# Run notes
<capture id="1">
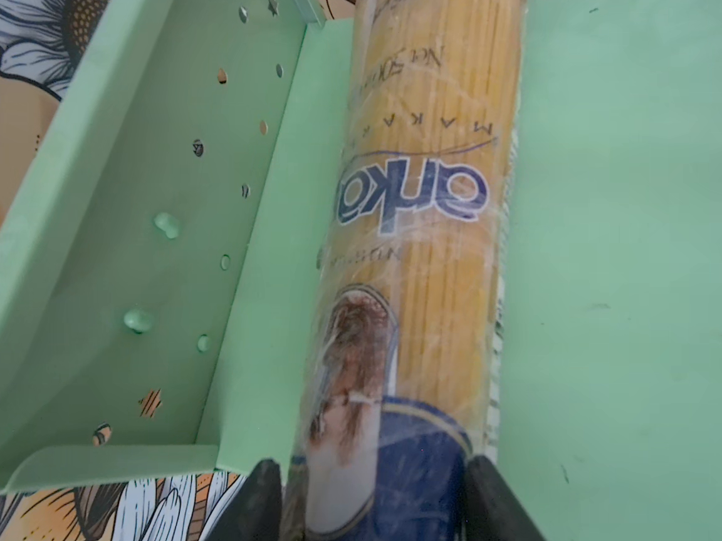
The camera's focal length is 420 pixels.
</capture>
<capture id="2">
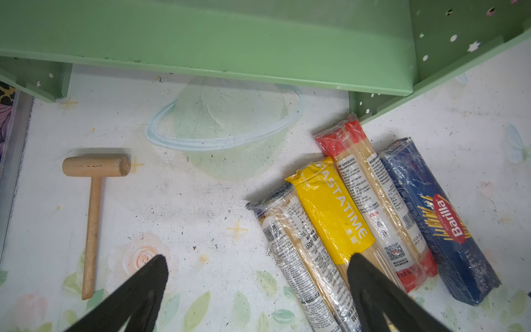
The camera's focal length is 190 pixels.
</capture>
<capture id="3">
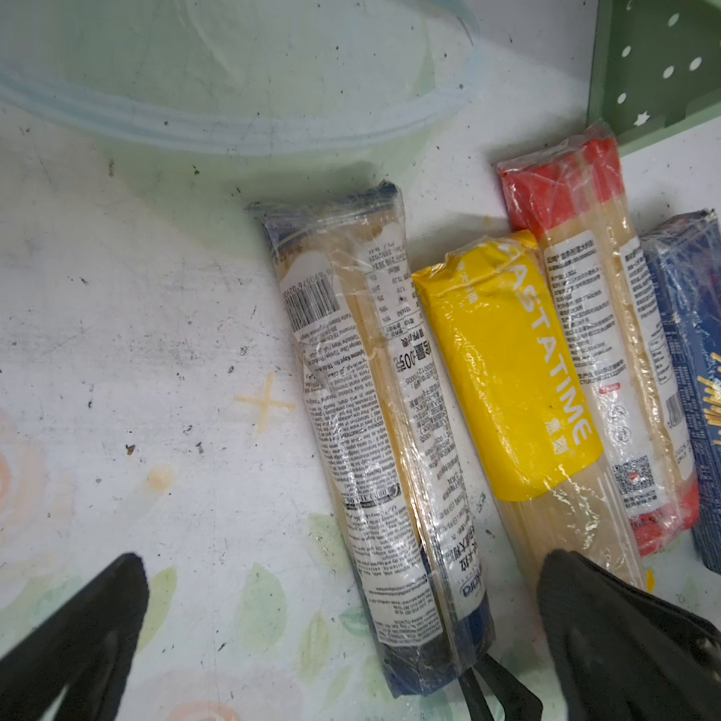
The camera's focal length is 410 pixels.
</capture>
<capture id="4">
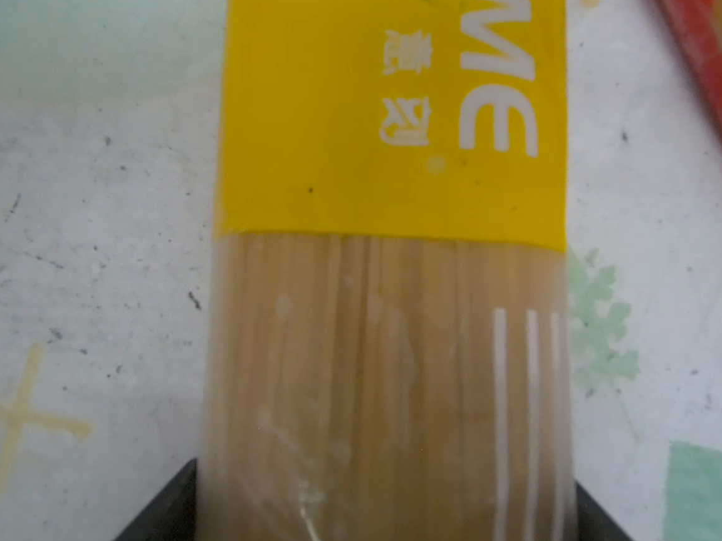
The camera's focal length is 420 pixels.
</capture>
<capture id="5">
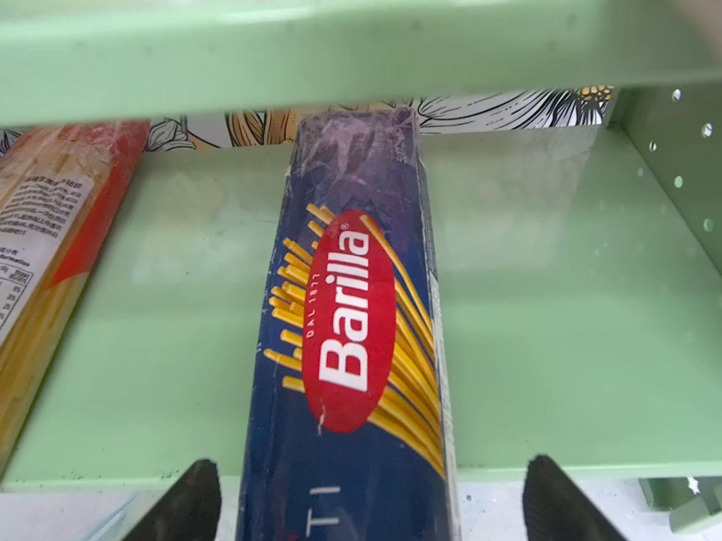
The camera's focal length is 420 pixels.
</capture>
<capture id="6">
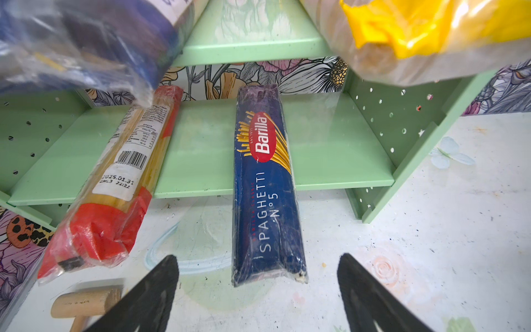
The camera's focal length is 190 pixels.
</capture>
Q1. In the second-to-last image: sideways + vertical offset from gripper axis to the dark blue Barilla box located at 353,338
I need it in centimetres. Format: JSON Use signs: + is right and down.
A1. {"right_cm": -0.5, "down_cm": -0.1}

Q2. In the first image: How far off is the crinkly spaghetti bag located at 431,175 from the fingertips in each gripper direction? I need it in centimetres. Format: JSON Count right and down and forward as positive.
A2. {"right_cm": 1.7, "down_cm": -5.1, "forward_cm": 5.0}

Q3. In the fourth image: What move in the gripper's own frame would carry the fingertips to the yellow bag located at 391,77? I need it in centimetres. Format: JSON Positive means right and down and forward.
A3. {"right_cm": 0.5, "down_cm": -7.8, "forward_cm": 2.4}

